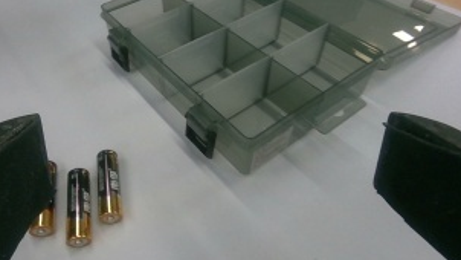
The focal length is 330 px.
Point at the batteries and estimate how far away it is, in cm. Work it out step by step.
Pixel: (80, 204)
Opposite edges: (78, 169), (78, 247)
Size in pixels = 247 - 169 = 78 px
Real size ≈ 4.9 cm
Distance = focal length · real size / size in pixels = 330 · 4.9 / 78 = 20.7 cm
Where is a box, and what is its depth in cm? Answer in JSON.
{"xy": [238, 55], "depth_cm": 26.7}
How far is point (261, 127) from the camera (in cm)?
24.6
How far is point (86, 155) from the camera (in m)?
0.239
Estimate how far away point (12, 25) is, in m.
0.359
